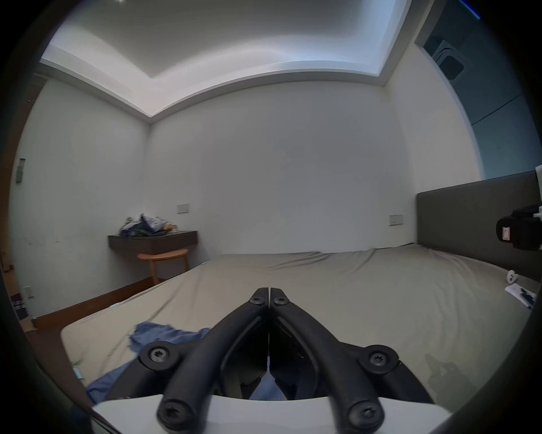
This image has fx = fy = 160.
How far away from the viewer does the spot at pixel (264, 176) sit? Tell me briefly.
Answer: The spot at pixel (264, 176) sits 1455 mm from the camera.
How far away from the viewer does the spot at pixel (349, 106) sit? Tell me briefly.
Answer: The spot at pixel (349, 106) sits 1304 mm from the camera.
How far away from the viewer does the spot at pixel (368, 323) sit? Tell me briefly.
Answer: The spot at pixel (368, 323) sits 382 mm from the camera.
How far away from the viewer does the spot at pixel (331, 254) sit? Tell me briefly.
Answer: The spot at pixel (331, 254) sits 1275 mm from the camera.
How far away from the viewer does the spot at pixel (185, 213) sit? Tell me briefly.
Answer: The spot at pixel (185, 213) sits 1614 mm from the camera.
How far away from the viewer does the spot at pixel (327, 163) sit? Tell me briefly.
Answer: The spot at pixel (327, 163) sits 1360 mm from the camera.
